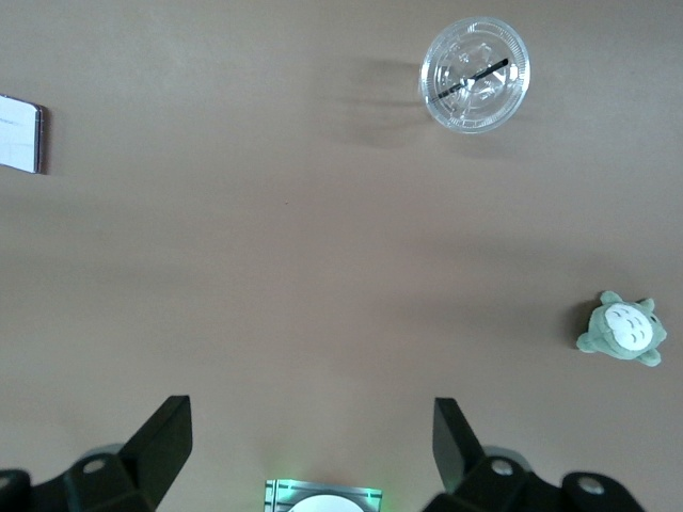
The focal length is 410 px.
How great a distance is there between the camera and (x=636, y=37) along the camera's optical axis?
48.7cm

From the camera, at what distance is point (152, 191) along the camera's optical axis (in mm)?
551

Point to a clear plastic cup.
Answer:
[475,74]

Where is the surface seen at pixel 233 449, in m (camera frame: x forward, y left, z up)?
(0.674, 0.182, -0.315)

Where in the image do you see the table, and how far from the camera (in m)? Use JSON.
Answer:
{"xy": [308, 444], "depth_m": 0.669}

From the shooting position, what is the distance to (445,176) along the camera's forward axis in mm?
539

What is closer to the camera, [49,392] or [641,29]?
[641,29]

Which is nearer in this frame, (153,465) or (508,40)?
(153,465)

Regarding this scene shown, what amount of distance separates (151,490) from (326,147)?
46.3cm

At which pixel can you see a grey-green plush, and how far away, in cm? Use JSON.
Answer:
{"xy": [625, 330], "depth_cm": 53.1}

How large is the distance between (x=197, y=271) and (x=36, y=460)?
17.92 inches

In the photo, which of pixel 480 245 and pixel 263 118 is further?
pixel 480 245

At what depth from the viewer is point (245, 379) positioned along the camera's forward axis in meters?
0.634

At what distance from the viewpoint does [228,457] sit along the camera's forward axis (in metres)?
0.679

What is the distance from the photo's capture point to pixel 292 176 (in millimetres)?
542

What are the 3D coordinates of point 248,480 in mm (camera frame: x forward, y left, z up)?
(693, 163, -377)

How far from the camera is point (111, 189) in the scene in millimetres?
551

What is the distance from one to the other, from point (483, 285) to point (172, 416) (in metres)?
0.517

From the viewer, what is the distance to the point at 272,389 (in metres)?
0.639

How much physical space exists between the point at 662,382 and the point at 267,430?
0.617 meters
